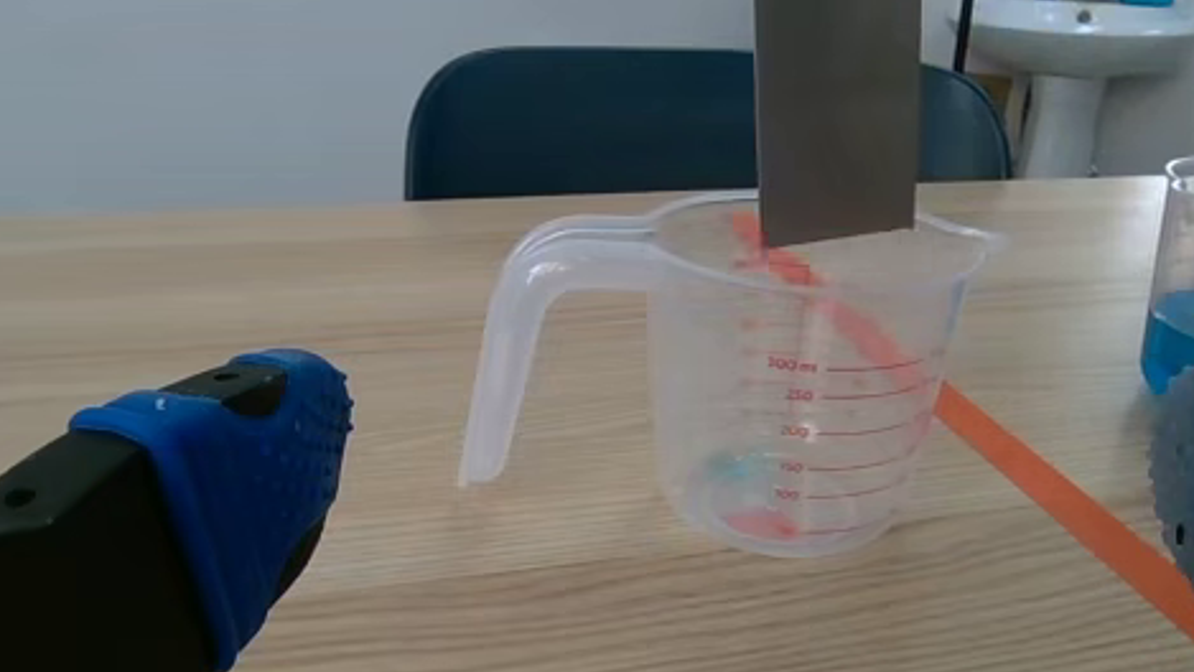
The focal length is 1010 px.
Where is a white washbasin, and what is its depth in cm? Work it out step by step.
Pixel: (1029, 36)
Edges: (973, 29), (1191, 46)
Apparent span = sqrt((1191 - 973)^2 + (46 - 29)^2) = 219 px
Real span: about 45.9 cm
Distance from the camera = focal length * real span / apparent span = 1010 * 45.9 / 219 = 211.7 cm
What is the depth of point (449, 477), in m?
0.326
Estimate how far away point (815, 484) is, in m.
0.261
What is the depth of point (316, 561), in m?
0.280
